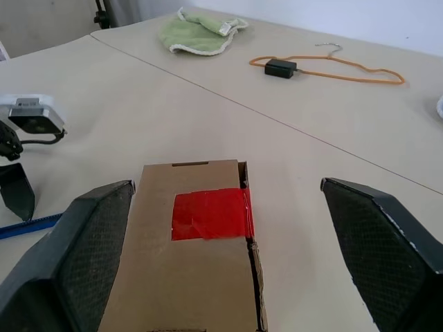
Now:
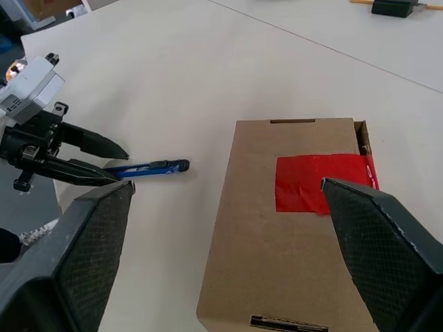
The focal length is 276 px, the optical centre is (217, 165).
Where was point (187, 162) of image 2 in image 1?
hidden
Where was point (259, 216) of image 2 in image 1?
[157, 246]
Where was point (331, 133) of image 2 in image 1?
[221, 172]
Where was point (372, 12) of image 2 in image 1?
[265, 73]
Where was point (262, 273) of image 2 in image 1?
[156, 293]
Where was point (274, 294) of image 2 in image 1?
[165, 310]
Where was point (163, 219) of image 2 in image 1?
hidden
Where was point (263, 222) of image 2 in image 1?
[160, 250]
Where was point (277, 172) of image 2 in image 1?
[175, 207]
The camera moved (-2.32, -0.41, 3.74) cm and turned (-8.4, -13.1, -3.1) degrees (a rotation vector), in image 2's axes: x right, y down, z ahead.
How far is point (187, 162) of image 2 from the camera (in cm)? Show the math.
In image 1: hidden, so can't triangulate
Estimated depth ≈ 27.4 cm
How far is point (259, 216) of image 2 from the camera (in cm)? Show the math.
In image 1: (157, 246)
Lens distortion: small
Corrected for the turn = (157, 246) rotated by (8.4, 13.1, 3.1) degrees = (219, 201)
Disparity in x = 219 - 259 = -40 px
Pixels from centre = 219 - 217 = 2 px
Depth = (focal length × move right - pixels from centre × move ahead) / disparity = (276 × (-2.32) - 2 × 3.74) / (-40) = (-640.32 - 7.48) / (-40) = -647.8 / (-40) = 16.2 cm
